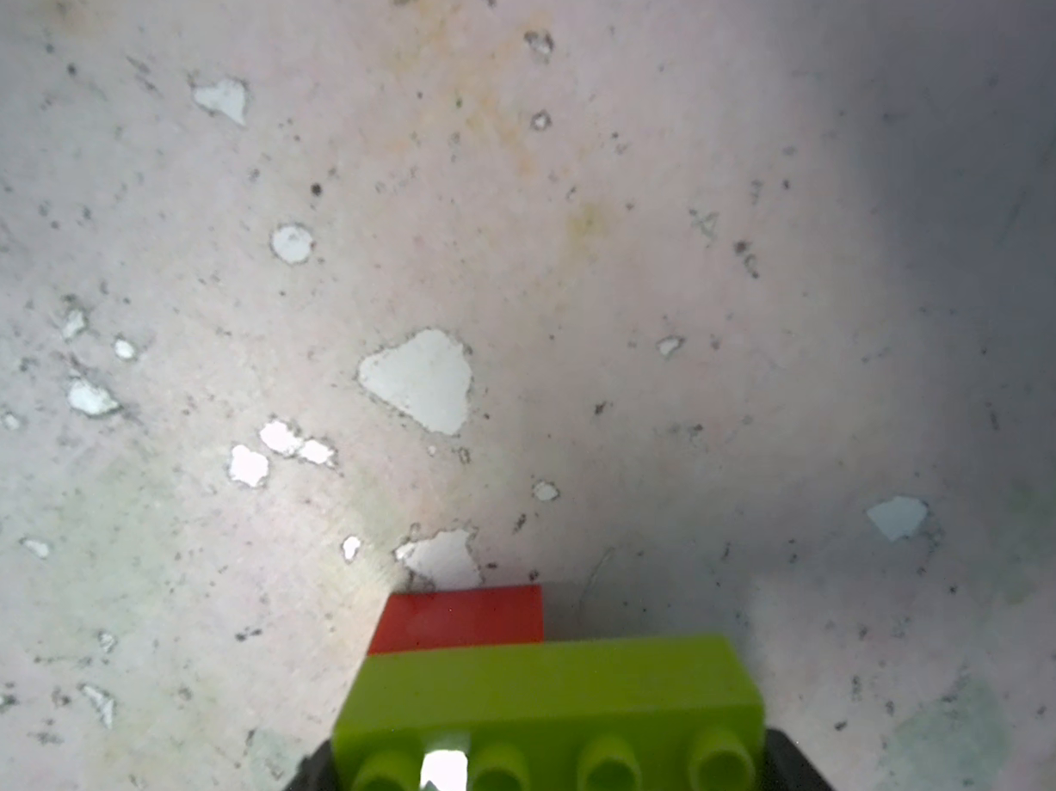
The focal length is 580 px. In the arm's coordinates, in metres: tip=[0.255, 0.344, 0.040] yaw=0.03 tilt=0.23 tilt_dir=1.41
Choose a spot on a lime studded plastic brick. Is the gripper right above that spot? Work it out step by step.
Lime studded plastic brick: pixel (547, 777)
Where the gripper would land: (541, 756)
Gap right in the image ≈ 0.000 m
Gap up in the image ≈ 0.008 m, ignoring height (the point only appears below the landing spot because of the viewpoint)
Image right, in the arm's axes = (cos(yaw), sin(yaw)) = (cos(0.03), sin(0.03)) = (1.000, 0.030)
Image up, in the arm's axes = (-sin(yaw), cos(yaw)) = (-0.030, 1.000)
Move = gap right * image right + gap up * image up = 0.000 * (1.000, 0.030) + 0.008 * (-0.030, 1.000) = (0.000, 0.008) m
New position = tip + move = (0.255, 0.344) + (0.000, 0.008) = (0.255, 0.352) m
Length of the move = sqrt(0.000^2 + 0.008^2) = 0.008 m
Lined up (within 0.02 m)? 0.008 < 0.02, so yes
